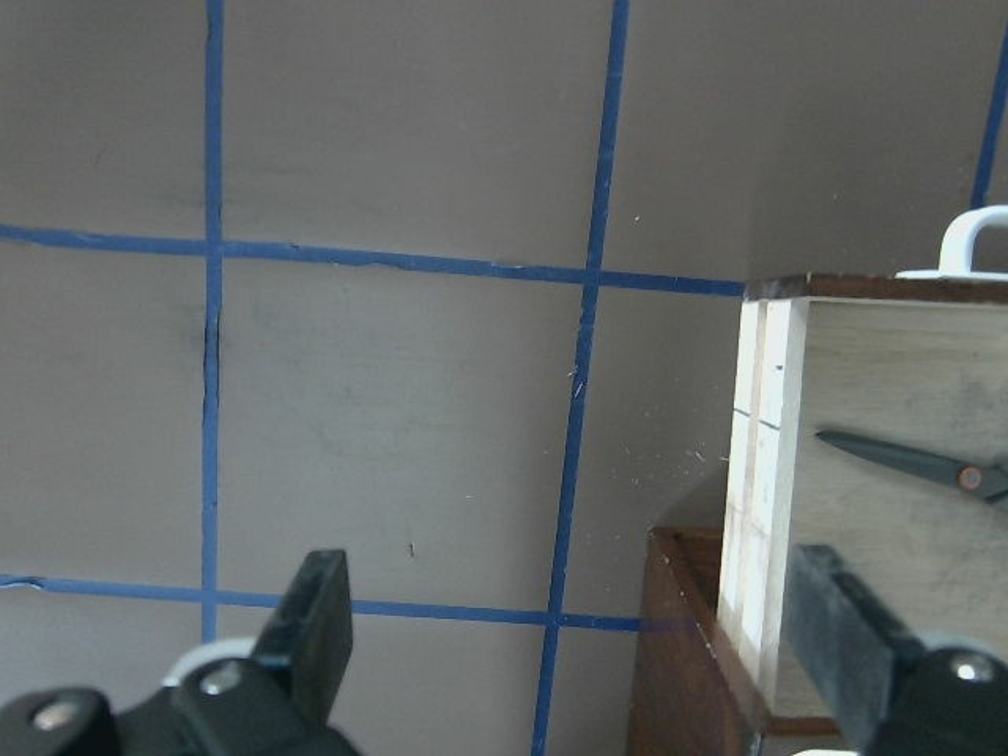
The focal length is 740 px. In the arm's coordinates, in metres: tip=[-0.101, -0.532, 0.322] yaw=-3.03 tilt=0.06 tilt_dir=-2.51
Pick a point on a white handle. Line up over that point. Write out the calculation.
White handle: pixel (961, 237)
Where the gripper would land: (519, 348)
Offset right in the image ≈ 0.192 m
Offset up in the image ≈ 0.067 m
Image right, in the arm's axes = (cos(yaw), sin(yaw)) = (cos(-3.03), sin(-3.03)) = (-0.994, -0.111)
Image up, in the arm's axes = (-sin(yaw), cos(yaw)) = (0.111, -0.994)
Move = offset right * image right + offset up * image up = 0.192 * (-0.994, -0.111) + 0.067 * (0.111, -0.994) = (-0.183, -0.088) m
Goal = tip + move = (-0.101, -0.532) + (-0.183, -0.088) = (-0.284, -0.620) m
Distance to move = sqrt((-0.183)^2 + (-0.088)^2) = 0.203 m
Lined up already (within 0.02 m)? 0.203 >= 0.02, so no
